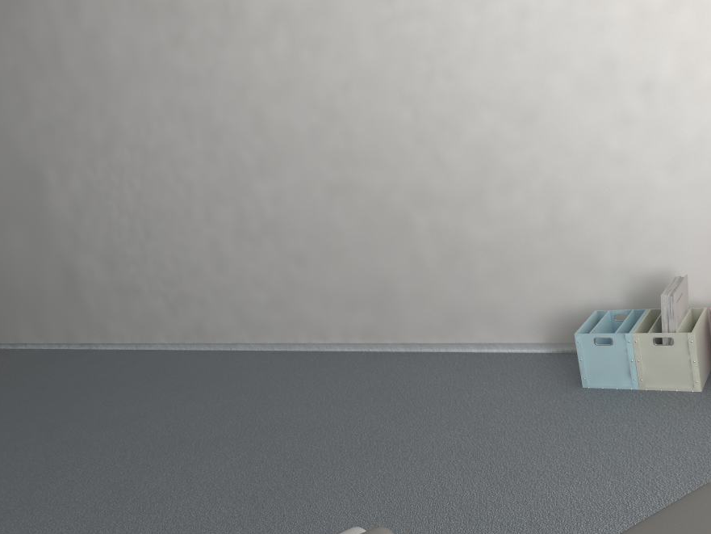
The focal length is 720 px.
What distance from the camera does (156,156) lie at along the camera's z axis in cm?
379

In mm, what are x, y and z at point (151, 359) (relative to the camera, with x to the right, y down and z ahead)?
(-1148, 517, 4027)

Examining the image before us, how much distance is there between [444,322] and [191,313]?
158 centimetres

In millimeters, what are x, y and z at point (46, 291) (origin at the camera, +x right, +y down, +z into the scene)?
(-2050, 161, 4754)

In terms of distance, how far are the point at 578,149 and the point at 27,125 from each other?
11.0 ft

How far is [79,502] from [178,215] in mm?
1781

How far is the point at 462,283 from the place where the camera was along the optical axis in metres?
2.97

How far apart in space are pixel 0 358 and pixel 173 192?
2120 mm

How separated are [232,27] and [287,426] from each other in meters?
1.82

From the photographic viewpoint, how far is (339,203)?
10.5 ft

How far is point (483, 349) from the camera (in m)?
2.97

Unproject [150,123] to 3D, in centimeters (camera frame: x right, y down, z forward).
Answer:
(-107, -75, 375)

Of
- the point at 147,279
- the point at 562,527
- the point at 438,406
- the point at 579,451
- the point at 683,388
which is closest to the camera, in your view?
the point at 562,527

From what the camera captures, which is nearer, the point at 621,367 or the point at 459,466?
the point at 459,466

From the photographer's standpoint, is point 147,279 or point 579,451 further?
point 147,279

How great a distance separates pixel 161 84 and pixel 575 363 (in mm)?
2409

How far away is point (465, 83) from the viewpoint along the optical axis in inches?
107

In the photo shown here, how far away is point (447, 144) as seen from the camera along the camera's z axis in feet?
9.29

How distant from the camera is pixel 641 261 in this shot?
253 cm

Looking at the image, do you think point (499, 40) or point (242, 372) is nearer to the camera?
point (499, 40)

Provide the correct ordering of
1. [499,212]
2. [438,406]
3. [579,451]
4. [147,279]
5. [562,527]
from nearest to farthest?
[562,527]
[579,451]
[438,406]
[499,212]
[147,279]

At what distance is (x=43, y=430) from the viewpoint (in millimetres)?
3210

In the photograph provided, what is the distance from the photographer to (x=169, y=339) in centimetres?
416
